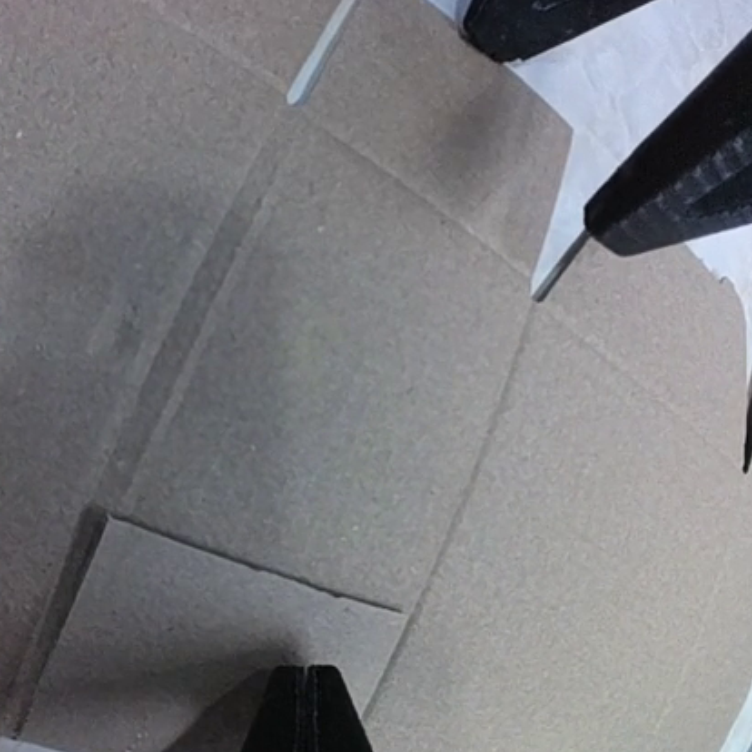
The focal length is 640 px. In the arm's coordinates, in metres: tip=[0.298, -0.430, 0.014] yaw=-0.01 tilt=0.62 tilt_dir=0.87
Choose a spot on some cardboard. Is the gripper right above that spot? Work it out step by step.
Cardboard: at (177, 633)
Where the gripper would land: (291, 679)
Gap right in the image ≈ -0.018 m
Gap up in the image ≈ 0.013 m
Image right, in the arm's axes = (cos(yaw), sin(yaw)) = (cos(-0.01), sin(-0.01)) = (1.000, -0.010)
Image up, in the arm's axes = (-sin(yaw), cos(yaw)) = (0.010, 1.000)
Move = gap right × image right + gap up × image up = -0.018 × (1.000, -0.010) + 0.013 × (0.010, 1.000) = (-0.018, 0.013) m
Goal = tip + move = (0.298, -0.430) + (-0.018, 0.013) = (0.280, -0.417) m
Distance to move = √((-0.018)² + 0.013²) = 0.022 m
Lined up (within 0.02 m)? 0.022 ≥ 0.02, so no
